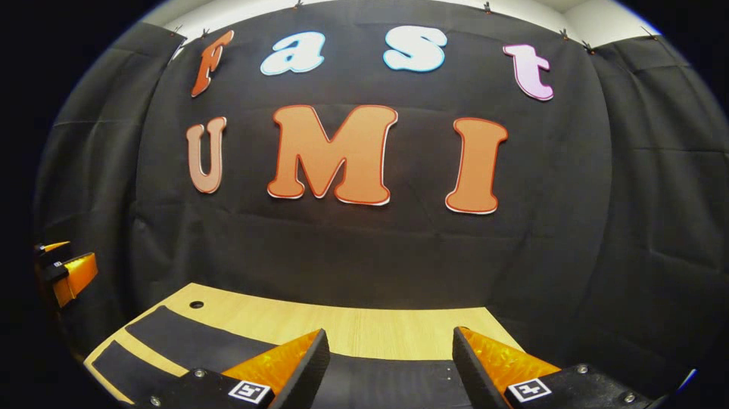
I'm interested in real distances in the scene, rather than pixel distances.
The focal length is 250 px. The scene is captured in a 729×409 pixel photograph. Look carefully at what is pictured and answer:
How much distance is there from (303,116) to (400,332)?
0.73 meters

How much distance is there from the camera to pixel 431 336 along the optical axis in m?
0.54

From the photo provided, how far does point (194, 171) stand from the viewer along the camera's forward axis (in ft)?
2.33

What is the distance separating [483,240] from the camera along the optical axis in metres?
0.63

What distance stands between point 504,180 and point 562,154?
10.28 inches

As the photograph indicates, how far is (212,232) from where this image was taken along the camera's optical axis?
2.378ft

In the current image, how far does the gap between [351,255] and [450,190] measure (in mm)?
341

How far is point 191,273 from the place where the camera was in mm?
763

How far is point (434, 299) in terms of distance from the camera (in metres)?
0.68

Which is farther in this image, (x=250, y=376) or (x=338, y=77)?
(x=338, y=77)

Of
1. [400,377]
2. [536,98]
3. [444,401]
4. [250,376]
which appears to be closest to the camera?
[250,376]

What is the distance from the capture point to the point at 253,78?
2.112ft

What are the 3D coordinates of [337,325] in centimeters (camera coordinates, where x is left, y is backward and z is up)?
(8.3, -59.6, -37.8)

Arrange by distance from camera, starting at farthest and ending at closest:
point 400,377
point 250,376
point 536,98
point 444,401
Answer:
point 536,98
point 400,377
point 444,401
point 250,376

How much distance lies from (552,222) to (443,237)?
37.2 centimetres

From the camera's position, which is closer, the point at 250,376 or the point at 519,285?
the point at 250,376

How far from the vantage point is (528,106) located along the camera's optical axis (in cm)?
57.8

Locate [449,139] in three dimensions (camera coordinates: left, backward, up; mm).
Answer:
(-224, -609, 204)

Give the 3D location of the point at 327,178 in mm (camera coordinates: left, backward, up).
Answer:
(99, -640, 81)

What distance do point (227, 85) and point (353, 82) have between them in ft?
1.51

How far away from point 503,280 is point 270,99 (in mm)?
978

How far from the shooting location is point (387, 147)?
62.4 cm

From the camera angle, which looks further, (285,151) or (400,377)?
(285,151)
